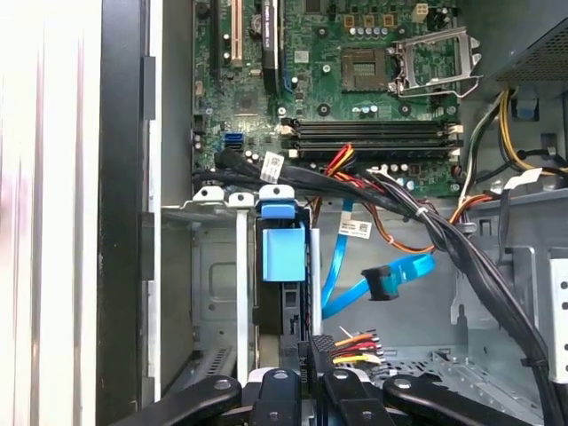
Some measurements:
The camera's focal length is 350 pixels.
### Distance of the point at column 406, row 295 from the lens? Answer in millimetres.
334 mm

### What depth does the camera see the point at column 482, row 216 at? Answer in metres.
0.286 m

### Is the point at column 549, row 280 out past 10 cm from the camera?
yes

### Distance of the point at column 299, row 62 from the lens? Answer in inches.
13.0 in

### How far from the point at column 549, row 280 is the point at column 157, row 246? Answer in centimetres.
19.6 cm

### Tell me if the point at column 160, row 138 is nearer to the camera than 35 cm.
yes

